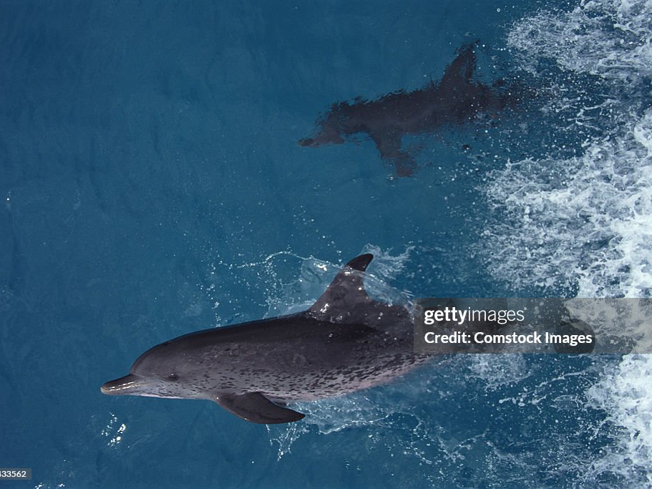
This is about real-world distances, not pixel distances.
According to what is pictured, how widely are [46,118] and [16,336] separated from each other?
4521 millimetres

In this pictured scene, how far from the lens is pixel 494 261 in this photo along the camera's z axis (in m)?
9.83

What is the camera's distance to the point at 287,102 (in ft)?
37.1

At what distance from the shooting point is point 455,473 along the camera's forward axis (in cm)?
965

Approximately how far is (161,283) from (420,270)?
493 centimetres

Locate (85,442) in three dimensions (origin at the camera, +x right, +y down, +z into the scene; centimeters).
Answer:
(-459, 377, 1091)

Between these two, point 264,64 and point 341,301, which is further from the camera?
point 264,64

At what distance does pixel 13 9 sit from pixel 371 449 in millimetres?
11914

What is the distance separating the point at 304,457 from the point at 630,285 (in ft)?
21.1

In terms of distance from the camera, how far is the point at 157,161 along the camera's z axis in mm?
11327

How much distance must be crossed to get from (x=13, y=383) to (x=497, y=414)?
366 inches

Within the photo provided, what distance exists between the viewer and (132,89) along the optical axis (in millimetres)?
11776

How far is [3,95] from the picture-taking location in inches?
483

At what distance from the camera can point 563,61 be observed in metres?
10.3

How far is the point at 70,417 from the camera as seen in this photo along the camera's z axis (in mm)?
11013

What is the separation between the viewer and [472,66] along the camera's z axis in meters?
10.6

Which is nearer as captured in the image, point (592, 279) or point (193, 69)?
point (592, 279)

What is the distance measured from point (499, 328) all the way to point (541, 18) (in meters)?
5.92

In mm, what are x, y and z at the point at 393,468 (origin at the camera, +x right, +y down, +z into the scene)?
(1177, 3914, 9822)

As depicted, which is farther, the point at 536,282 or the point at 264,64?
the point at 264,64

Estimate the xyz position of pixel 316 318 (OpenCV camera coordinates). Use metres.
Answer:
(-0.13, 1.08, 8.27)
